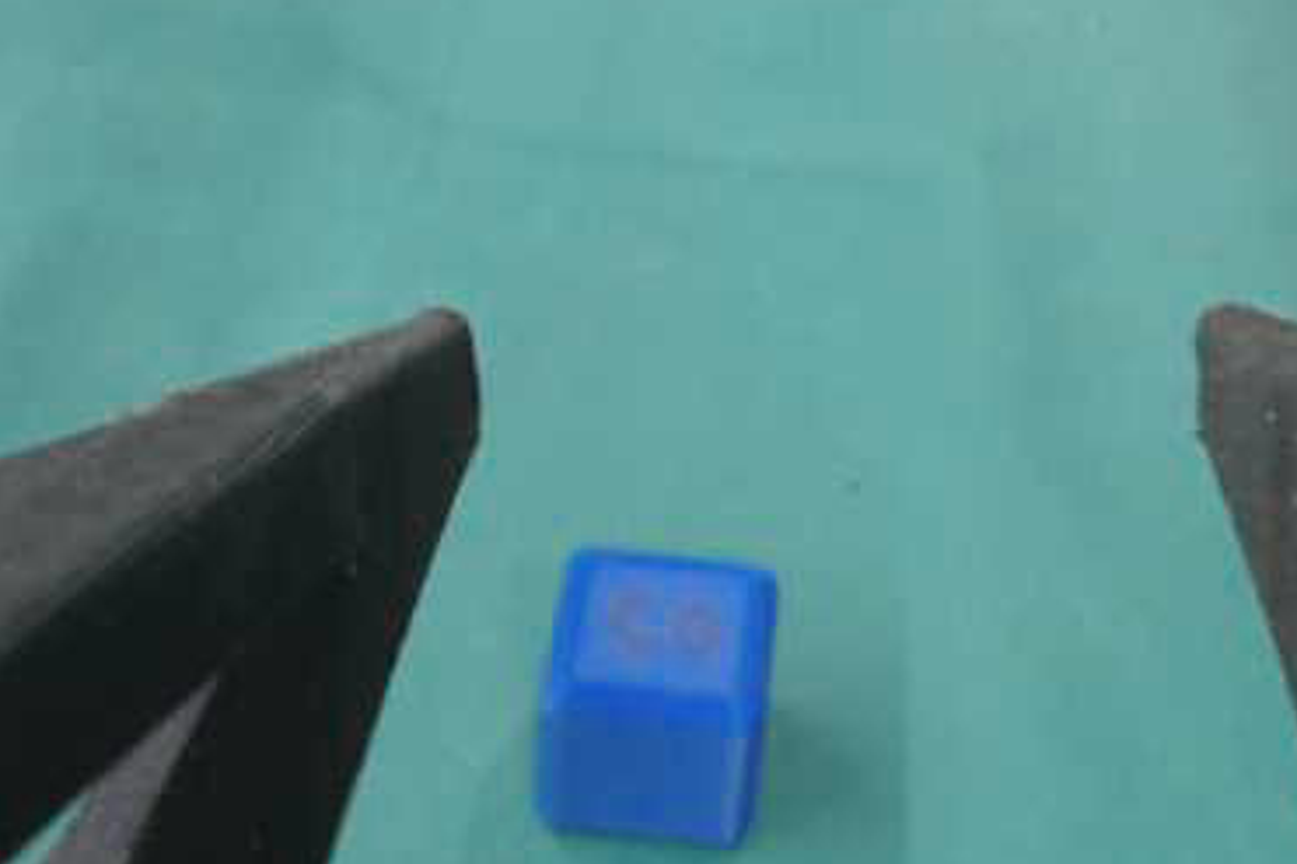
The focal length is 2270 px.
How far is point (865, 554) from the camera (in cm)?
48.7
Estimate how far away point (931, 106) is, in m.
0.604
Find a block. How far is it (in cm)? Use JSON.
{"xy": [658, 697], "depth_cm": 39.9}
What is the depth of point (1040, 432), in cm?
52.2
